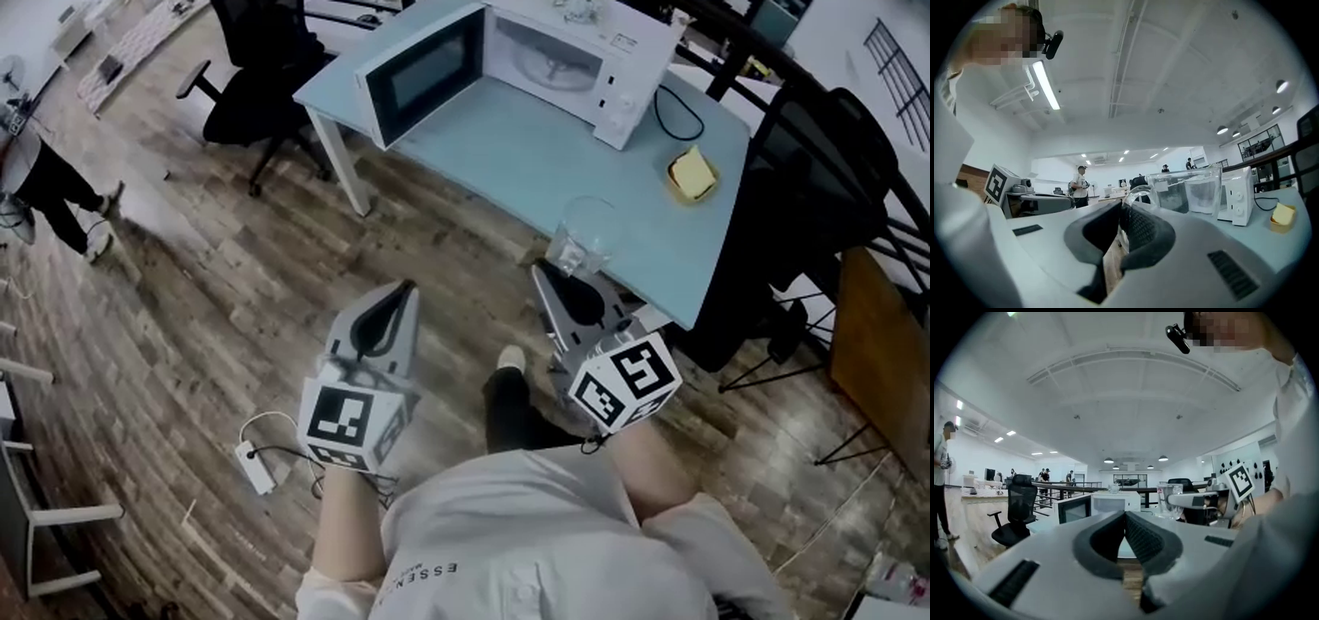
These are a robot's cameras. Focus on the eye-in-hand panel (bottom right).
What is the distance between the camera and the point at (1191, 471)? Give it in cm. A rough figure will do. 480
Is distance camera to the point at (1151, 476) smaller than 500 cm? Nope
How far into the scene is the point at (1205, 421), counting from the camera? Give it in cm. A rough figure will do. 293
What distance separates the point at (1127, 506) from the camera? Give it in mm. 713
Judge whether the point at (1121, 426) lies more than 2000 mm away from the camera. Yep
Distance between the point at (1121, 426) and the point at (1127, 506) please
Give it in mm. 3900
